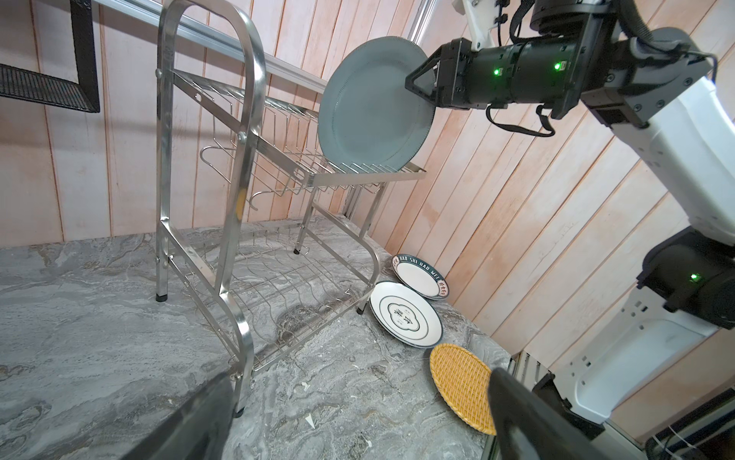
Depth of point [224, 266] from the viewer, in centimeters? 28.3 cm from the camera.
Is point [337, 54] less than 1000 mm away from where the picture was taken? yes
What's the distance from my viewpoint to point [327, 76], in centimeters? Looks like 69.5 cm.
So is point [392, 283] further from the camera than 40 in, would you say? no
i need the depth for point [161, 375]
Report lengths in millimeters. Around 347 mm.
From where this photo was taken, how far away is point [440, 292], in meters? Maybe 0.788 m.
